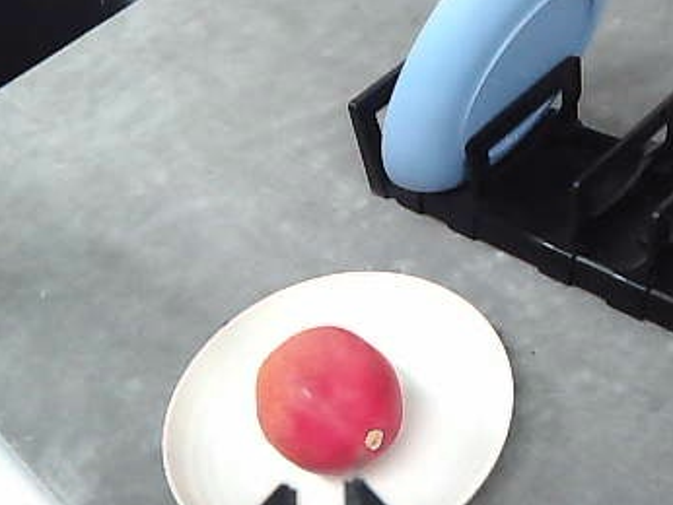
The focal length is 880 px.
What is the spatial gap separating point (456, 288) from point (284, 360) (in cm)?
15.6

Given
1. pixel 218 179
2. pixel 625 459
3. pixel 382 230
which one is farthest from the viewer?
pixel 218 179

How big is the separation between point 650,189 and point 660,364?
0.129m

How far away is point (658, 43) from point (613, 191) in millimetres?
224

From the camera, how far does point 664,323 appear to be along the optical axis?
19.79 inches

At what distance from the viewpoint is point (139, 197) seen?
727 mm

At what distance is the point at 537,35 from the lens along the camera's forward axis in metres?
0.522

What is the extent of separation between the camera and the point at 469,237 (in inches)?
23.51

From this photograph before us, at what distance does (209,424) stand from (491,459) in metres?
0.169

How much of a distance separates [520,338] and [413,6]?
42.6 centimetres

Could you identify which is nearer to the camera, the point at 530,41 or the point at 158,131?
the point at 530,41

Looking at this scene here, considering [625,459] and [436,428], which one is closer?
[625,459]

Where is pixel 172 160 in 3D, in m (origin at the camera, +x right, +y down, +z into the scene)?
(-0.141, -0.079, 0.755)

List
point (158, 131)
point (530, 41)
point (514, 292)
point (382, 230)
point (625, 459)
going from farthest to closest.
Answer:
point (158, 131), point (382, 230), point (514, 292), point (530, 41), point (625, 459)

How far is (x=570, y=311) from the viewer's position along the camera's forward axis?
1.738ft

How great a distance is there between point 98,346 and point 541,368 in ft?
0.991

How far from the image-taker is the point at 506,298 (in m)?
0.550

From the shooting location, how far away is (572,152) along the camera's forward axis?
61.4 centimetres

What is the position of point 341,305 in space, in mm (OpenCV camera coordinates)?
(3, 34, 557)

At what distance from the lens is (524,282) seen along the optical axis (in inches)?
21.89

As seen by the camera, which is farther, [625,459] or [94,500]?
[94,500]

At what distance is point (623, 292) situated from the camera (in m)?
0.513

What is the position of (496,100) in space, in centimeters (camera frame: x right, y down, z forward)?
(9.6, -9.1, 53.7)
